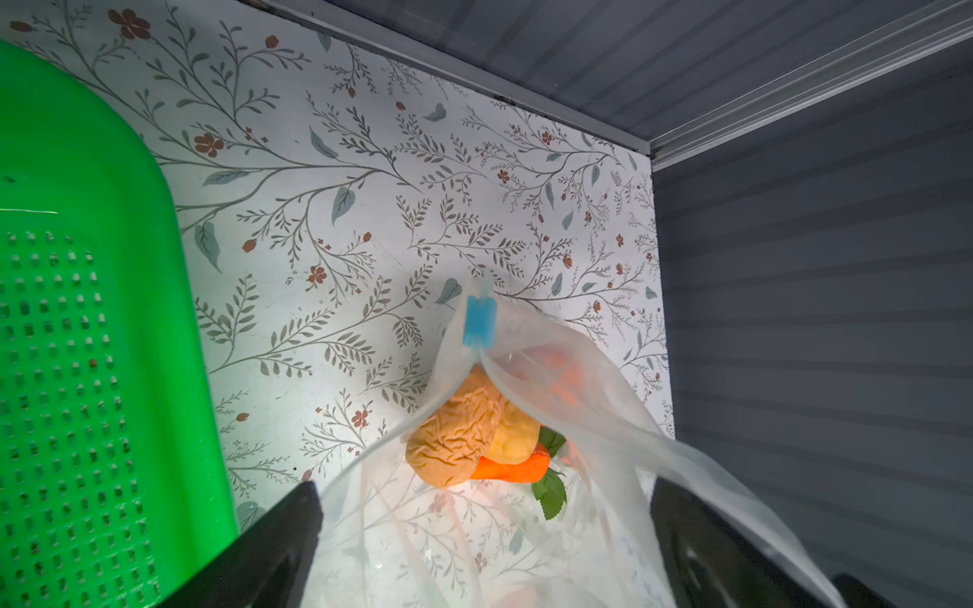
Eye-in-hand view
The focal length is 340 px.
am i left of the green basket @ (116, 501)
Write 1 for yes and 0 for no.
0
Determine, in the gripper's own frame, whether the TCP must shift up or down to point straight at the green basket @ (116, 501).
down
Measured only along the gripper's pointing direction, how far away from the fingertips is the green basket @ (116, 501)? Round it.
around 0.07 metres
